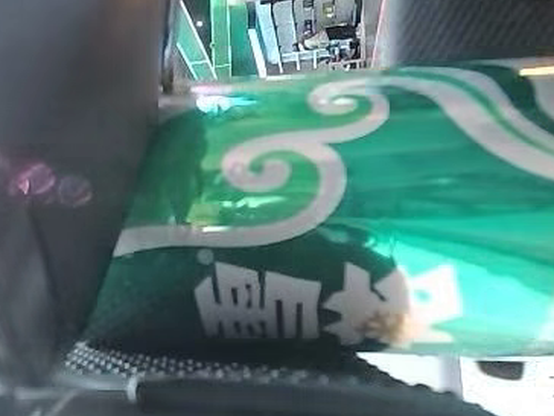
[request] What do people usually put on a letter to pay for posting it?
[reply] A postage stamp
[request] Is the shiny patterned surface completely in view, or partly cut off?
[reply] It is partly cut off, running out of the picture on the right.
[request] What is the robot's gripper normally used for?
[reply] Grasping and holding things
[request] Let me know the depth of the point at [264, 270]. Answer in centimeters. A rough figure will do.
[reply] approx. 8 centimeters
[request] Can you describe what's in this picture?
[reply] A close-up of a shiny green printed surface with pale swirls and large light-coloured characters, with dark gripper parts around it and a blurry background at the top.
